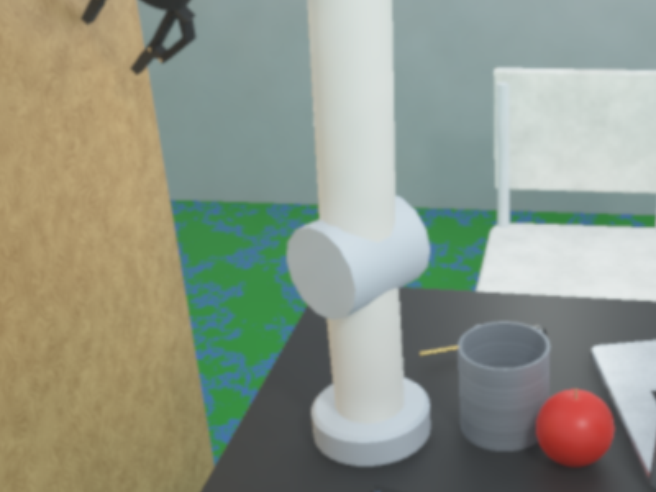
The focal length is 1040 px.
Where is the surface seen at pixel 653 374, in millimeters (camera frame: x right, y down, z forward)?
(339, 135, 1052)

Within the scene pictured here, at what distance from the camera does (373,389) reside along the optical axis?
97.0cm

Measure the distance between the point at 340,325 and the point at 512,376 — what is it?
0.542ft

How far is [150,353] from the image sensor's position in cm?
130.8

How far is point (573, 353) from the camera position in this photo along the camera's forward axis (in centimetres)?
112.5

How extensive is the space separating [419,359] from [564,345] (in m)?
0.165

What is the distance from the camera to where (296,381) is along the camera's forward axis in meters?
1.127

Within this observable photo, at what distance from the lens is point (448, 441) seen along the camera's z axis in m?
1.005

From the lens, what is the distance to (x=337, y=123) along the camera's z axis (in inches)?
33.58

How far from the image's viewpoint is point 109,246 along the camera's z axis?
3.927 feet

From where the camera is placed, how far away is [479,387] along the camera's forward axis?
963 mm

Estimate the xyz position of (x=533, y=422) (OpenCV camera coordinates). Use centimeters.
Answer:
(19.6, 16.9, 97.6)

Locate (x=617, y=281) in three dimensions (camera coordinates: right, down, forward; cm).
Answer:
(62.8, 7.7, 220.6)

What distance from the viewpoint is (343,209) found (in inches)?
34.96

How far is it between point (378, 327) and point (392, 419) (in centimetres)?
10.4
